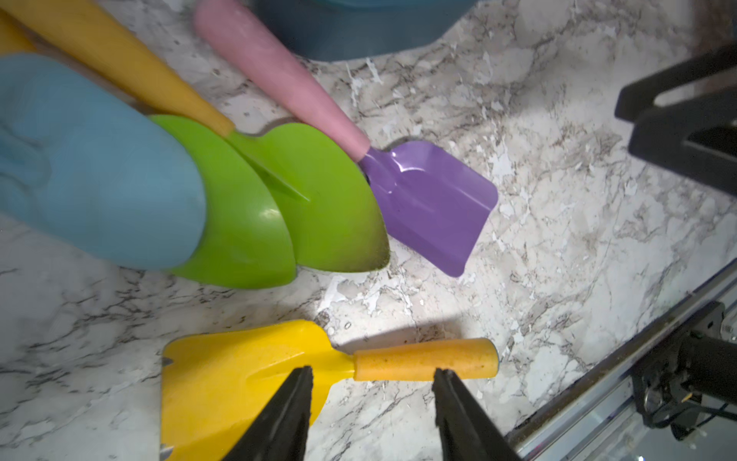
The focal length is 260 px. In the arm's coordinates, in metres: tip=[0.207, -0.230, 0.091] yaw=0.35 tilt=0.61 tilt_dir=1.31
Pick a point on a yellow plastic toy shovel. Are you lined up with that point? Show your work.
Yellow plastic toy shovel: pixel (239, 371)
Going straight down, the gripper lands at: (325, 319)
Gap right in the picture ≈ -0.050 m
Gap up in the picture ≈ -0.018 m
Picture right, in the arm's axes = (cos(yaw), sin(yaw)) = (cos(0.35), sin(0.35)) = (0.939, 0.343)
Picture up, in the arm's axes = (-sin(yaw), cos(yaw)) = (-0.343, 0.939)
Move = gap right × picture right + gap up × picture up = -0.050 × (0.939, 0.343) + (-0.018) × (-0.343, 0.939) = (-0.041, -0.034) m
Goal = tip + move = (0.207, -0.230) + (-0.041, -0.034) = (0.166, -0.264) m
Length of the move = √((-0.041)² + (-0.034)²) = 0.053 m
Lined up (within 0.02 m)? 0.053 ≥ 0.02, so no
